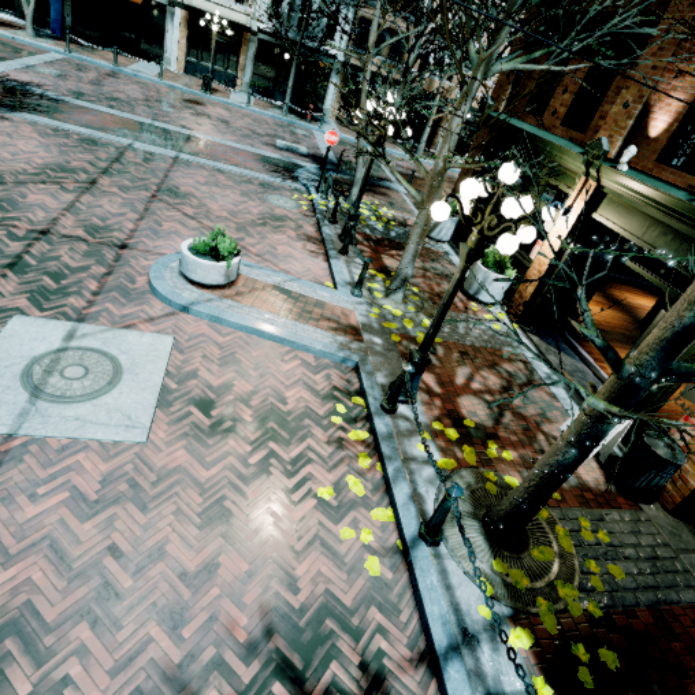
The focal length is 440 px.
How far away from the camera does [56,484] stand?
4493mm

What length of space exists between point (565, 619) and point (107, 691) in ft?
14.3

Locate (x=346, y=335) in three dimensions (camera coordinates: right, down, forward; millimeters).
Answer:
(-4, -227, 7927)

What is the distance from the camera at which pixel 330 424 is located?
623 centimetres

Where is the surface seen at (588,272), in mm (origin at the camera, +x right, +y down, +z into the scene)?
(5507, -1713, 9752)

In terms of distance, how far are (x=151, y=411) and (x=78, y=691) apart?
2.78 meters

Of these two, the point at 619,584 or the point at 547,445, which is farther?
the point at 547,445

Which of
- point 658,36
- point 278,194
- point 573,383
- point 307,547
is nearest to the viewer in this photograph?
point 573,383

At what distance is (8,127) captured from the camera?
37.2ft

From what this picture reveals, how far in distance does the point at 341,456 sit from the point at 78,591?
119 inches

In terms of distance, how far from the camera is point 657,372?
3.71 m

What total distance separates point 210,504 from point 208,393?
1.68 m

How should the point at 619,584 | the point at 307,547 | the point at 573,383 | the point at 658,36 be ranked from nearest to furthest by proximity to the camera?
the point at 573,383 < the point at 307,547 < the point at 619,584 < the point at 658,36

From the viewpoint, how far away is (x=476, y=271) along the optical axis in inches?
416

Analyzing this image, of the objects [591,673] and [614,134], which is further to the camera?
[614,134]

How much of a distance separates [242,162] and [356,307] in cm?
912

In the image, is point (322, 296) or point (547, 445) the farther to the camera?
point (322, 296)

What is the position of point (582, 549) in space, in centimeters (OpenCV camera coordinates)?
(296, 253, 558)

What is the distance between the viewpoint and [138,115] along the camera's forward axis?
15.8 metres

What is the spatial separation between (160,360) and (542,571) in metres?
5.54

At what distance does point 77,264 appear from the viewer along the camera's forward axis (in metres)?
7.48

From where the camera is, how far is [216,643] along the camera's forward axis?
12.6 ft

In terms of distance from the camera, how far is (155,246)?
8.70 meters
